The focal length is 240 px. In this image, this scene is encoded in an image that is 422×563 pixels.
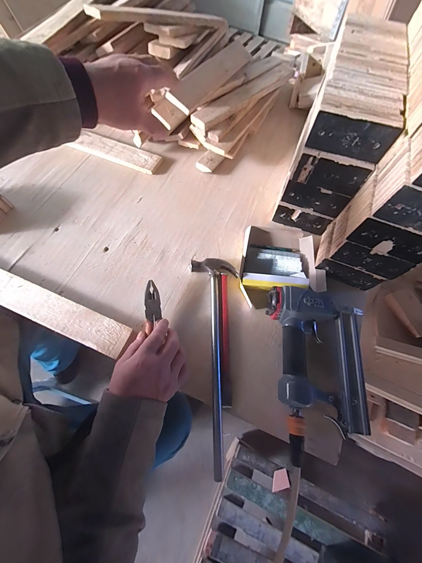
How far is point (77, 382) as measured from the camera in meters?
0.946

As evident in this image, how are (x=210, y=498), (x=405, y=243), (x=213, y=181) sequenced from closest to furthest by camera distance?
1. (x=405, y=243)
2. (x=213, y=181)
3. (x=210, y=498)

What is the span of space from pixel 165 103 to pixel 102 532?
2.621ft

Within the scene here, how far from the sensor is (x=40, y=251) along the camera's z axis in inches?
19.81

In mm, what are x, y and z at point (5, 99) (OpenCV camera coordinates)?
(-209, -185, 239)

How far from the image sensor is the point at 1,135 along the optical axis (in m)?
0.257

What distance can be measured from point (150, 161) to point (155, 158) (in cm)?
1.6

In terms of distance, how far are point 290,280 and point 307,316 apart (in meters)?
0.076

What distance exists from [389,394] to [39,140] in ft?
3.159

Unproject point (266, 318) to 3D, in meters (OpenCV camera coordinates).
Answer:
(0.109, 0.072, 0.461)

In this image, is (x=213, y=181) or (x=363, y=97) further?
(x=213, y=181)

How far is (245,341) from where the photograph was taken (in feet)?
1.436

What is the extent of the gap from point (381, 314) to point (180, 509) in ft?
3.135

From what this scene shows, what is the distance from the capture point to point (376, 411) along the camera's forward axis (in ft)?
2.663

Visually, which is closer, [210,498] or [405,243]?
[405,243]

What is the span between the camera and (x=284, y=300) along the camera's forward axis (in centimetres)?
41.6

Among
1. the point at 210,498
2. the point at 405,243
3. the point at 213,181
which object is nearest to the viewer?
the point at 405,243

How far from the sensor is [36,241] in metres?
0.510

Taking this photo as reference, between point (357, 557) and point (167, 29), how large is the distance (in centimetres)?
140.9

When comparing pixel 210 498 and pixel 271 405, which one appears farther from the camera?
pixel 210 498

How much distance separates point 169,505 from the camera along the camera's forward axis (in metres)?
0.834

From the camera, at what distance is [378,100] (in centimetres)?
35.7

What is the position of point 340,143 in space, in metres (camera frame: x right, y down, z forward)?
(0.207, -0.221, 0.375)
